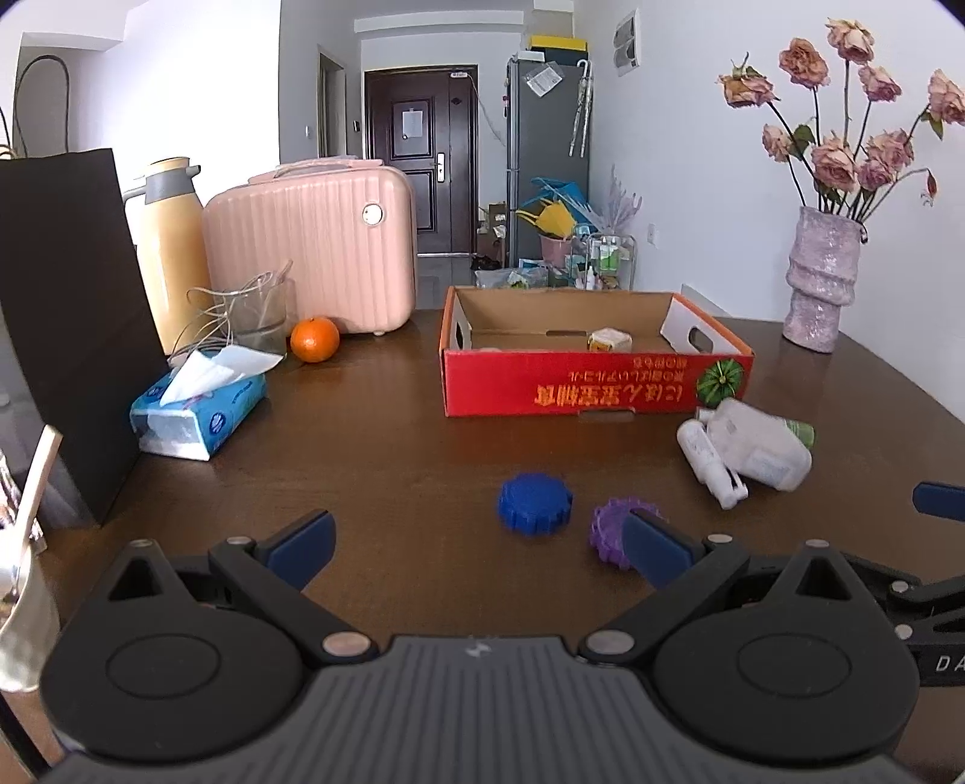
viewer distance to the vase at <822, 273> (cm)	55.7
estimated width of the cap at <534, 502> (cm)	5.2
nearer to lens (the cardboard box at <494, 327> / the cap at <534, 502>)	cap
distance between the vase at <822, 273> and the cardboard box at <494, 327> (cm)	55.3
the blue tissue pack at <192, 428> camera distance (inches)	13.9
